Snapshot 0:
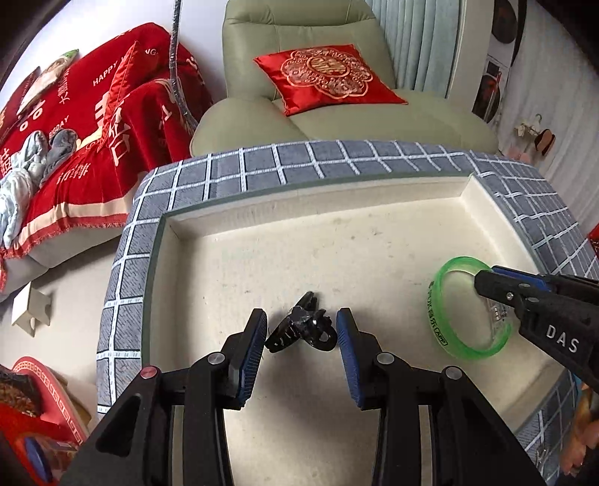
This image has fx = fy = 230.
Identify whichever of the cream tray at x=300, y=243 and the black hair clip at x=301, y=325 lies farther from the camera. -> The more distant is the cream tray.
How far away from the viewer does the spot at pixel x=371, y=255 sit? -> It's about 16.2 cm away.
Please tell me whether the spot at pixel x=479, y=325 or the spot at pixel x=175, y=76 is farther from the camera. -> The spot at pixel x=175, y=76 is further away.
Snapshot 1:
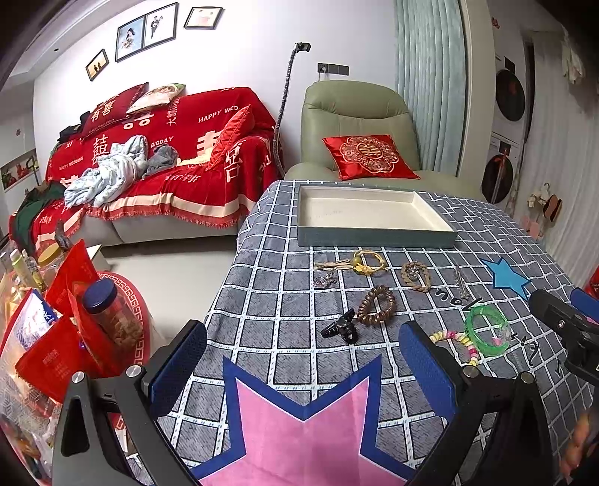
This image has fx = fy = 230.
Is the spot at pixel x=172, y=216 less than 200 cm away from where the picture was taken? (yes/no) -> yes
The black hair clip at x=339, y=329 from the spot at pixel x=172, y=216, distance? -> The distance is about 110.9 cm.
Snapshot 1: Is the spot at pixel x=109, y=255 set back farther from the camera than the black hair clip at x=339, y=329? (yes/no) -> yes
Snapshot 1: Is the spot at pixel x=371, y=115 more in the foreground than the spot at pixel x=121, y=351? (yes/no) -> no
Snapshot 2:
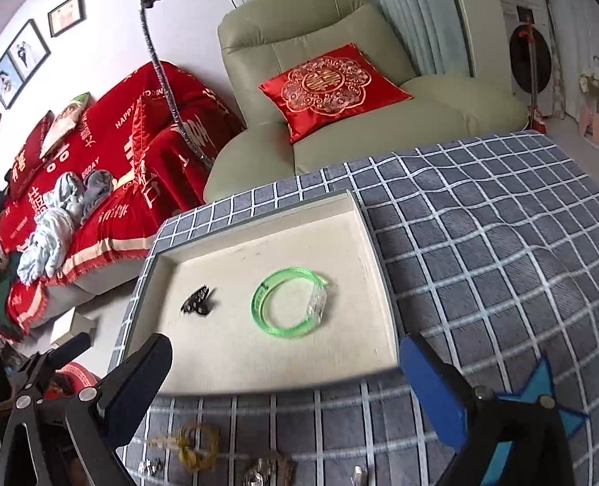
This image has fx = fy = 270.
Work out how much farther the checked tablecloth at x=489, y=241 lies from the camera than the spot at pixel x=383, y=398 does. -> That's about 5.4 cm.
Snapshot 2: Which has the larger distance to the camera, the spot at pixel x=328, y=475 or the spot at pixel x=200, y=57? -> the spot at pixel x=200, y=57
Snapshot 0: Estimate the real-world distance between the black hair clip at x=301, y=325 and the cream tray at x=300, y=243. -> Approximately 7.2 cm.
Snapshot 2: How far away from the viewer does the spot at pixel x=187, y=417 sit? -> 21.0 cm or so.
